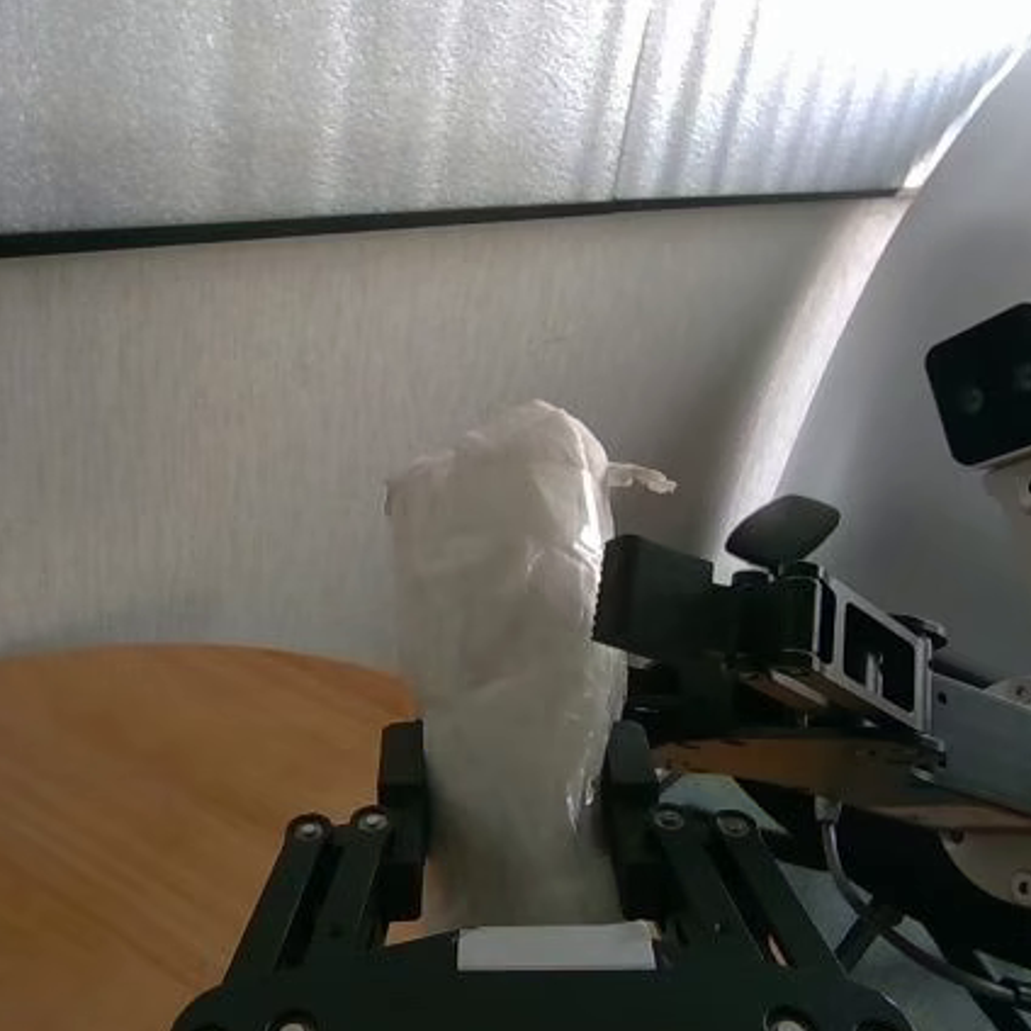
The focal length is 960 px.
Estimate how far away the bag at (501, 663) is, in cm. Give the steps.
Real span ~ 4.1 cm
Edge pixels: (398, 651), (622, 678)
Apparent span = sqrt((622 - 398)**2 + (678 - 651)**2) = 226 px
Depth = focal length * real span / apparent span = 960 * 4.1 / 226 = 17.4 cm
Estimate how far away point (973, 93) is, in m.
1.324
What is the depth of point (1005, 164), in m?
1.153
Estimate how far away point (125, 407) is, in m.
0.566
